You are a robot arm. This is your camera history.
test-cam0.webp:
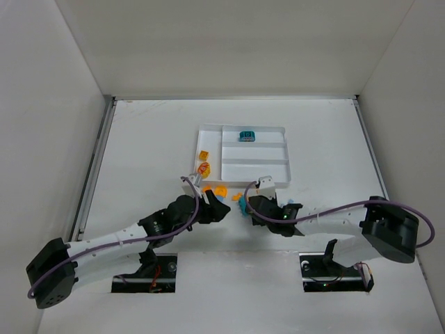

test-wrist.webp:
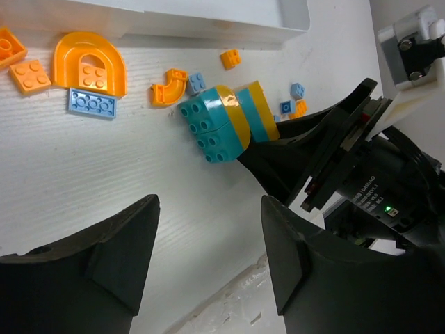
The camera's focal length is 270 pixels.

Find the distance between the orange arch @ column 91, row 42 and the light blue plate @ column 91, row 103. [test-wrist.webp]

4.2 centimetres

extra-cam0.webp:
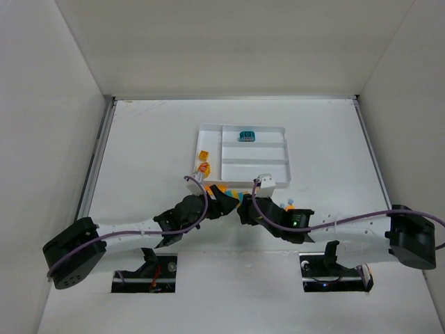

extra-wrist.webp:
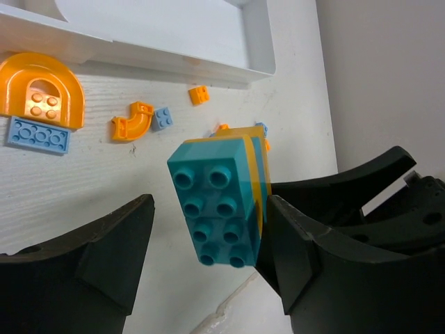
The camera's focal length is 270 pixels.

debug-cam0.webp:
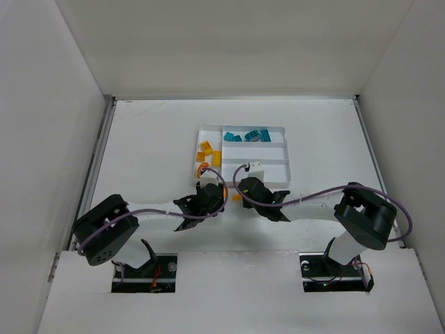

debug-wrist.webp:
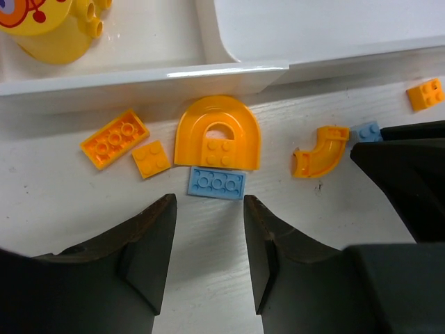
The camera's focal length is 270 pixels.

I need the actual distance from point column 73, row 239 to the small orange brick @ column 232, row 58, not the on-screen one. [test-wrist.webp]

24.1 centimetres

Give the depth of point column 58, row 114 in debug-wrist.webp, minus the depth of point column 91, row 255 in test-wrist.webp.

6.7 centimetres

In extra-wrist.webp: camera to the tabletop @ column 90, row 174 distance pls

18.8 centimetres

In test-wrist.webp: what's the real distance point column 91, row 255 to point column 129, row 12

16.1 centimetres

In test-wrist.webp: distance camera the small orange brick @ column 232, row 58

27.7 centimetres

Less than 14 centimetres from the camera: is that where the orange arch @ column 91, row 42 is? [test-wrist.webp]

no

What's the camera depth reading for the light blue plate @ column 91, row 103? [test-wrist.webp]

19.2 centimetres

